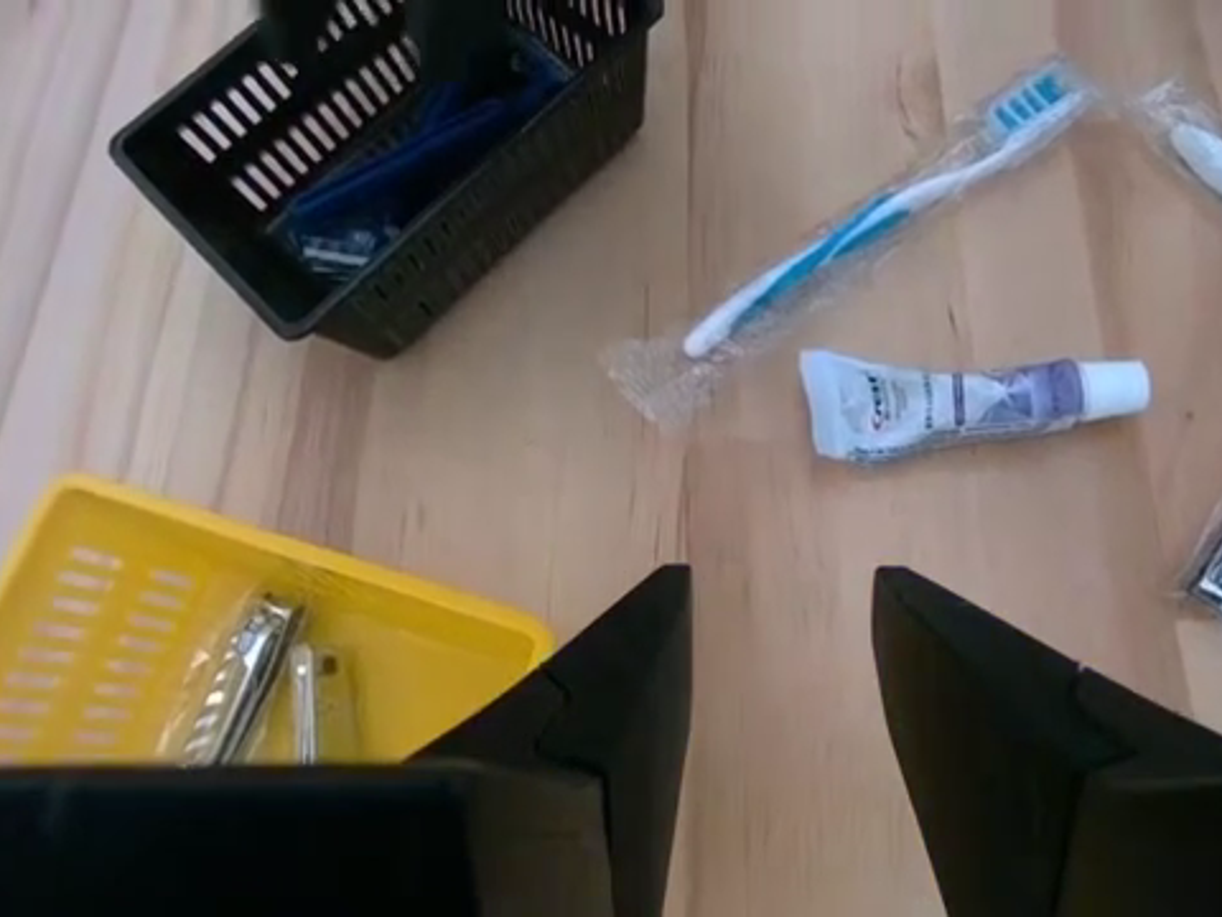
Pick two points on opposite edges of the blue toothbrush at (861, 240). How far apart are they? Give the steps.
Actual size ≈ 15.8 cm
Opposite edges: (703, 358), (1079, 79)
Apparent size = √((1079 - 703)² + (358 - 79)²) = 468 px
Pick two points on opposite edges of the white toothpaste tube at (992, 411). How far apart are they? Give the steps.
Actual size ≈ 8.9 cm
Opposite edges: (811, 406), (1119, 416)
Apparent size = √((1119 - 811)² + (416 - 406)²) = 308 px
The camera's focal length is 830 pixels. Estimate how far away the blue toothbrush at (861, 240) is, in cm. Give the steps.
Depth = focal length × actual size / apparent size = 830 × 15.8 / 468 = 28.0 cm
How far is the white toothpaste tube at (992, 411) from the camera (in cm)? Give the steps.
Depth = focal length × actual size / apparent size = 830 × 8.9 / 308 = 24.0 cm
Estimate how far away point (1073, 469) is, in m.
0.246
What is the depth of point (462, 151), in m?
0.302
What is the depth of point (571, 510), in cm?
26.1
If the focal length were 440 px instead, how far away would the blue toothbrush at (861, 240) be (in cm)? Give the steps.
Depth = focal length × actual size / apparent size = 440 × 15.8 / 468 = 14.9 cm
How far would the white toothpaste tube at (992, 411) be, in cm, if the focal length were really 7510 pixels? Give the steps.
Depth = focal length × actual size / apparent size = 7510 × 8.9 / 308 = 217.0 cm
